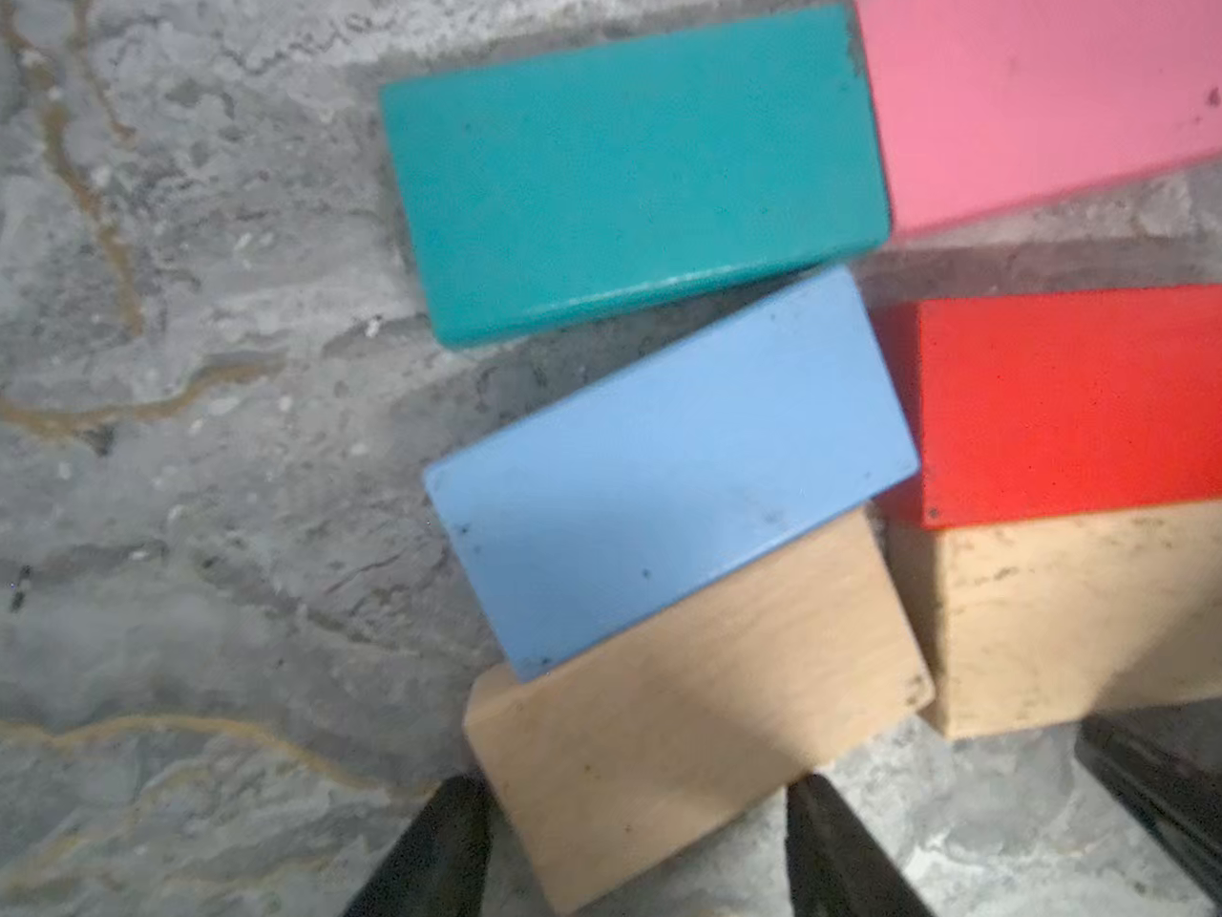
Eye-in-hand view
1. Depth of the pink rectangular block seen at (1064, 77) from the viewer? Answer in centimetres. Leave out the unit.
8.5
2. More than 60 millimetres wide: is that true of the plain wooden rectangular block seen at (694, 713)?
Nope
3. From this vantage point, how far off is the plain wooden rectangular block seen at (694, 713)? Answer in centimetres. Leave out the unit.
8.6
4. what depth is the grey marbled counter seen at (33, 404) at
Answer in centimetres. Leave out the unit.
8.4
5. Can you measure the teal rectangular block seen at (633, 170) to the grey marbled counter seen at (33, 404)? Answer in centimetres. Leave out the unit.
8.4
